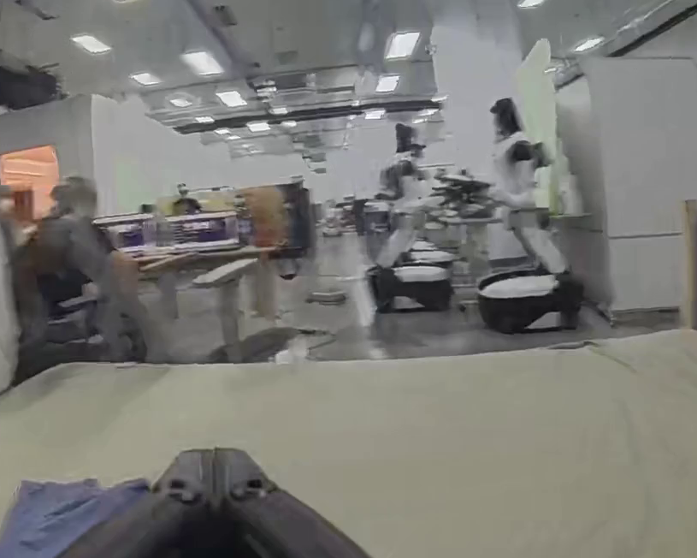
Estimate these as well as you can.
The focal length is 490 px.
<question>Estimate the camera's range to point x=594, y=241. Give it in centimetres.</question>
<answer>342.6 centimetres</answer>
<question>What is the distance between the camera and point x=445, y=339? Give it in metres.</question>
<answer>3.236 metres</answer>
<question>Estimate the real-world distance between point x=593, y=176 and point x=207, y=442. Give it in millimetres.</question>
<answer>3347 millimetres</answer>
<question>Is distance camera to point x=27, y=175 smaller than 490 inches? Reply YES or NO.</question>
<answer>YES</answer>
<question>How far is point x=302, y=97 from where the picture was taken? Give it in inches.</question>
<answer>338.2 inches</answer>
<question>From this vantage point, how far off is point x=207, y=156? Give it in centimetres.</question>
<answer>856.4 centimetres</answer>
